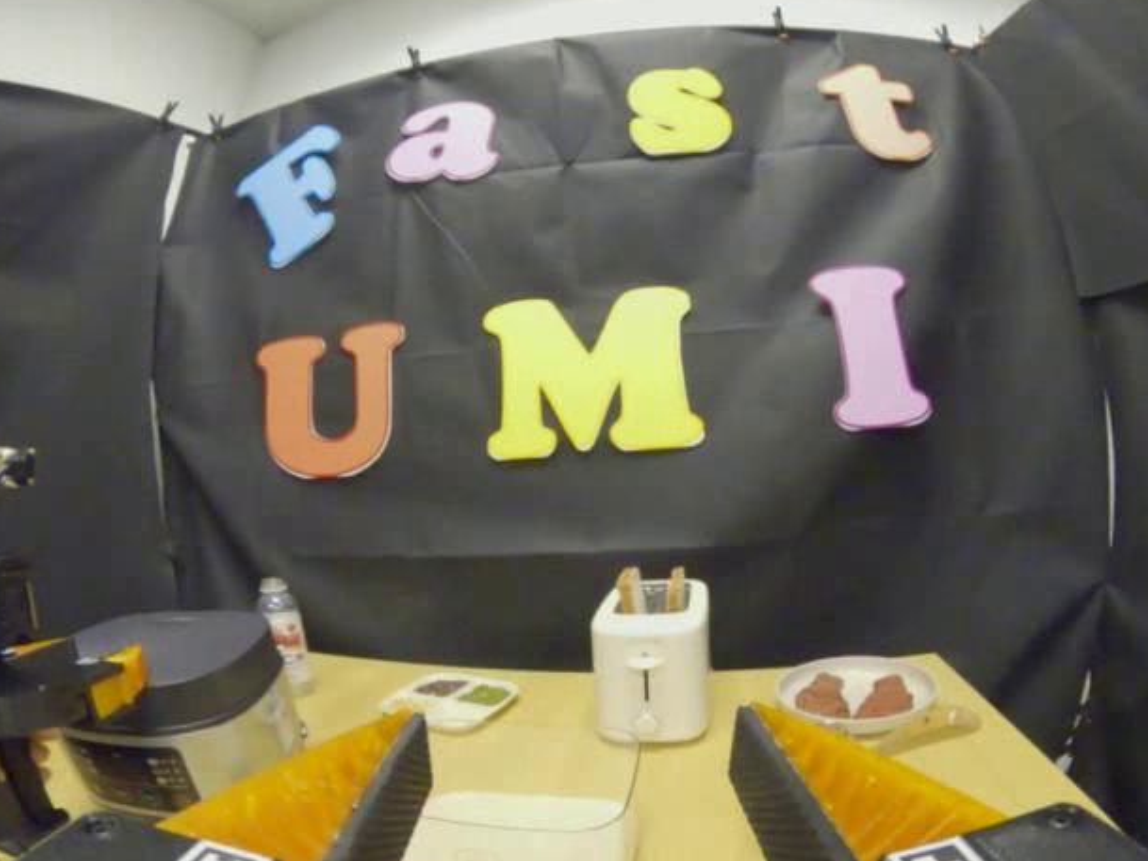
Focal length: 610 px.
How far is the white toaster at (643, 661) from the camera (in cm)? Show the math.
True size ≈ 12.8 cm
Edge pixels: (592, 661), (709, 661)
Size in the image = 709 - 592 = 117 px
Depth = focal length * true size / size in the image = 610 * 12.8 / 117 = 66.7 cm
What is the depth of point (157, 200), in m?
1.007
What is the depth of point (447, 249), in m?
1.031
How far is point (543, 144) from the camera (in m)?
0.990
